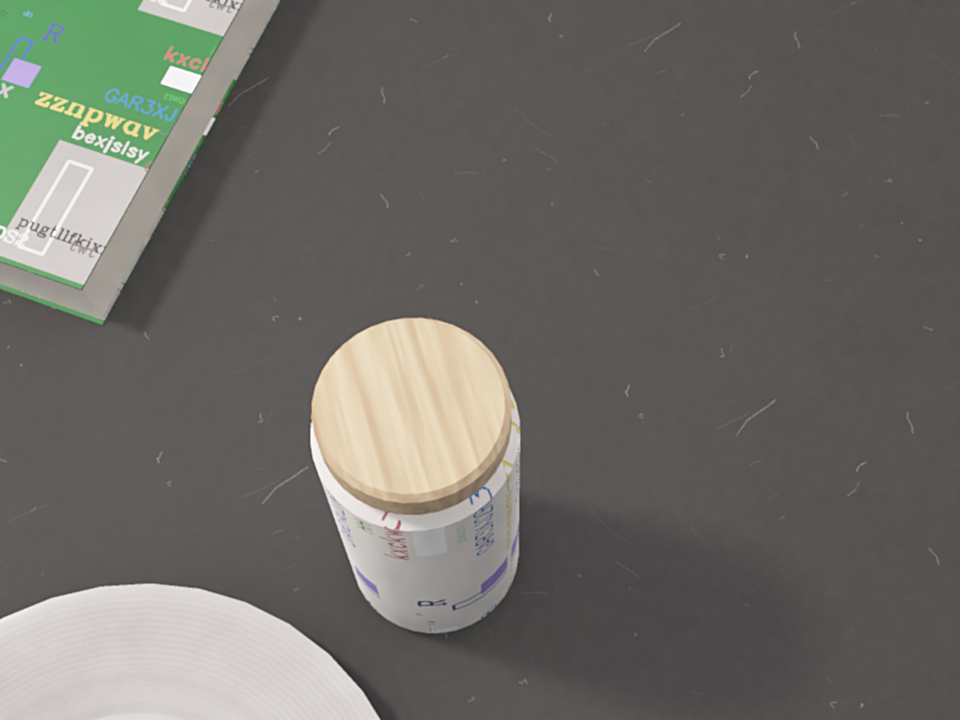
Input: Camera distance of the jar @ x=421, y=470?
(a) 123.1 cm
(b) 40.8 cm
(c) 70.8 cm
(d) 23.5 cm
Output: (b)
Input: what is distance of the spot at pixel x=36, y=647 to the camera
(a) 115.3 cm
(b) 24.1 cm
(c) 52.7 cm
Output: (c)
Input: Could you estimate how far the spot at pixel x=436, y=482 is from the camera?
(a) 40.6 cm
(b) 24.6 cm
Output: (a)
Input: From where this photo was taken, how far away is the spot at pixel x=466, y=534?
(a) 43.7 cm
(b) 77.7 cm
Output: (a)
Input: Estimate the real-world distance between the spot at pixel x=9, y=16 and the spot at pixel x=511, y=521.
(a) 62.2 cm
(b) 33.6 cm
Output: (b)
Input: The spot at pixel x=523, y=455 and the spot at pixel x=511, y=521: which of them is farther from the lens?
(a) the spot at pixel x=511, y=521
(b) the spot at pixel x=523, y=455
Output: (b)
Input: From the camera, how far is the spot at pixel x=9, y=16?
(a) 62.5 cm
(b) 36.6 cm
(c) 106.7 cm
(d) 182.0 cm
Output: (a)
